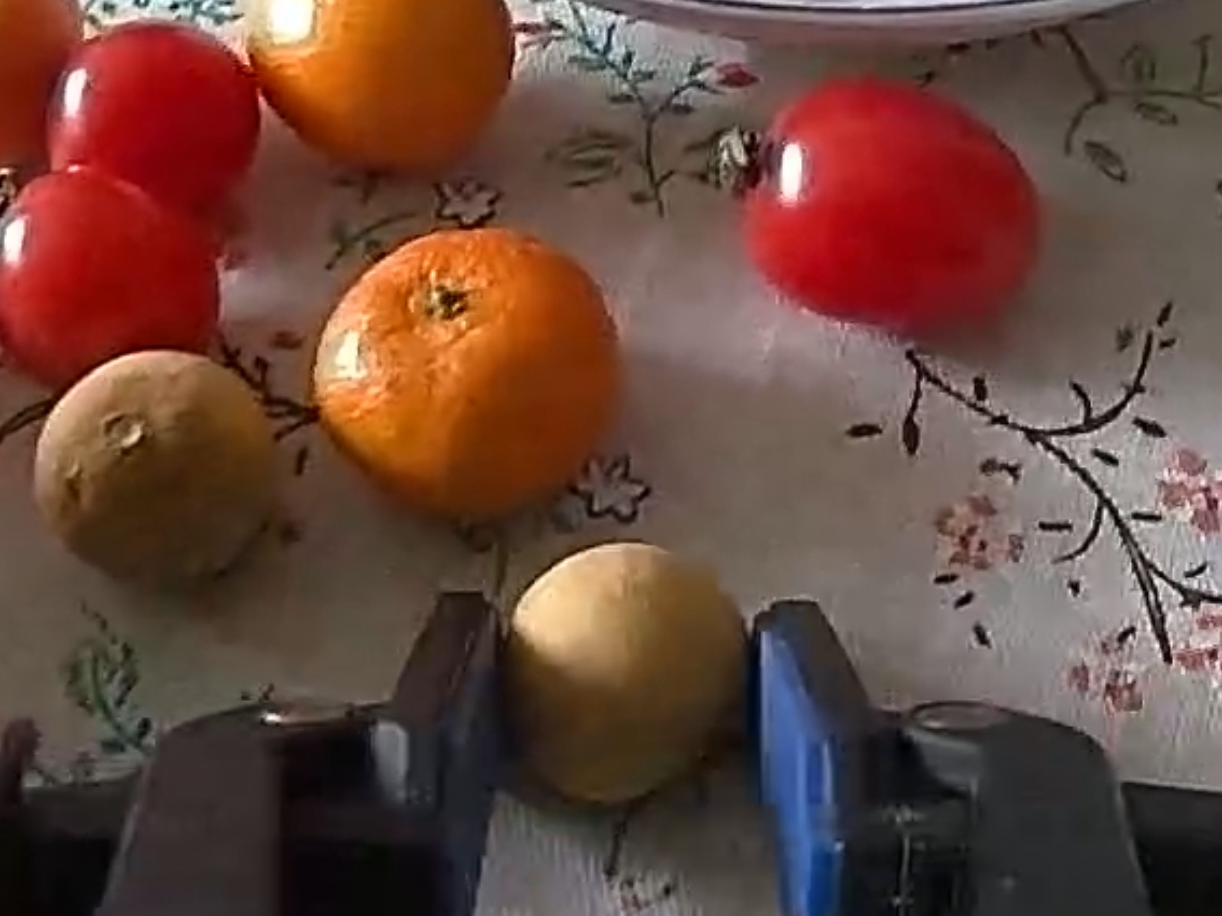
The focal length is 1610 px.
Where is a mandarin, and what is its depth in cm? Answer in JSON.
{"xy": [466, 369], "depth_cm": 16.5}
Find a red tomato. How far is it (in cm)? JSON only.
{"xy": [897, 214], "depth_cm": 18.0}
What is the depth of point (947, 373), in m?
0.191
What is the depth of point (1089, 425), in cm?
18.6
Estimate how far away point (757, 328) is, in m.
0.196
